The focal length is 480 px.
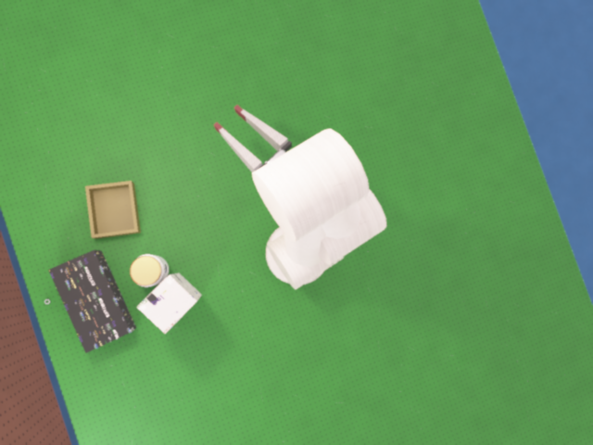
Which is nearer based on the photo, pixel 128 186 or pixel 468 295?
pixel 128 186

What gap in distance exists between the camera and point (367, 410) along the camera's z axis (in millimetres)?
1051

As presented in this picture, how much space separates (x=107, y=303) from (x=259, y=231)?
338mm

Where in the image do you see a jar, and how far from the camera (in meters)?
(148,270), 0.900 meters

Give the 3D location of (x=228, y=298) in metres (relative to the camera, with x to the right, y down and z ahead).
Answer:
(-0.145, 0.161, 1.028)

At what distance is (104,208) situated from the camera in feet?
3.293

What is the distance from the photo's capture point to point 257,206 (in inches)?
41.53

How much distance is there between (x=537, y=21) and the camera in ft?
7.323

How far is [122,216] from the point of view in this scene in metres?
1.008

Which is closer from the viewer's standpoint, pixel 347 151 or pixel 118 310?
pixel 347 151

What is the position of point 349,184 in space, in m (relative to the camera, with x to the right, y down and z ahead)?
(0.065, -0.047, 0.586)

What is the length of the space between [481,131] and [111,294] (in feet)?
2.964

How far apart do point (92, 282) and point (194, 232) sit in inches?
8.78

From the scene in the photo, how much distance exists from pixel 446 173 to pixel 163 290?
692 millimetres

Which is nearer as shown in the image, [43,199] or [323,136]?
[323,136]

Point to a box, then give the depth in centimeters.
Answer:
(93, 299), 93.0 centimeters

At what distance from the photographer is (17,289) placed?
5.819 ft

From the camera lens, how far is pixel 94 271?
0.935 metres

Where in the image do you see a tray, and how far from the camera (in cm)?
(112,209), 100.6 cm

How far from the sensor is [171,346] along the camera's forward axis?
100.2 centimetres
